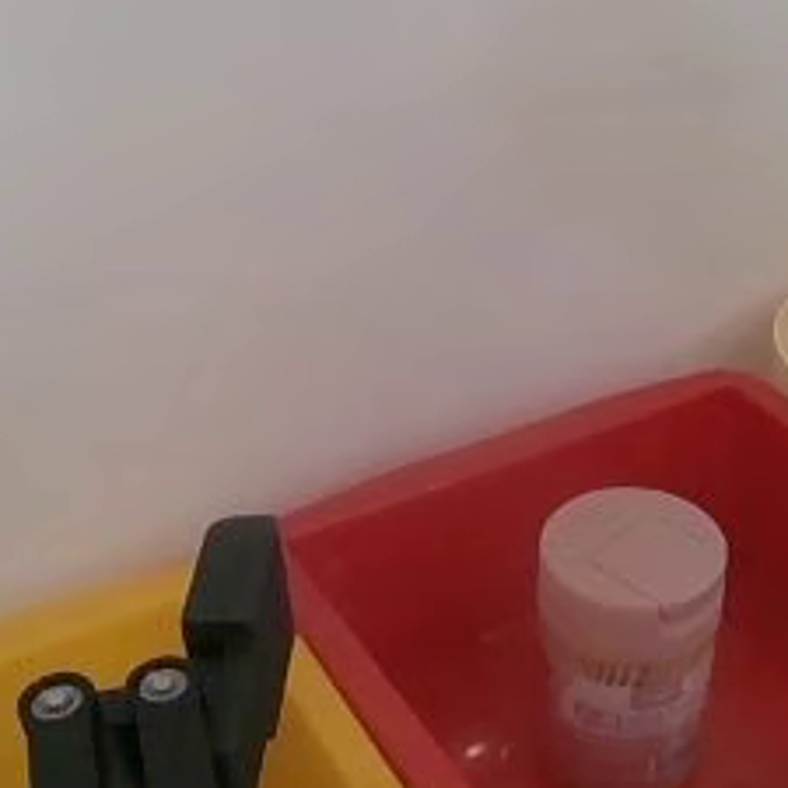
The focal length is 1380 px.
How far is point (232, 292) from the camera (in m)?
0.36
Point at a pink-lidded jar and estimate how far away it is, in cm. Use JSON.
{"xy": [628, 555], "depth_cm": 36.2}
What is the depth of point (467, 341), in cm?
42.4
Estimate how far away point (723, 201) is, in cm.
46.4
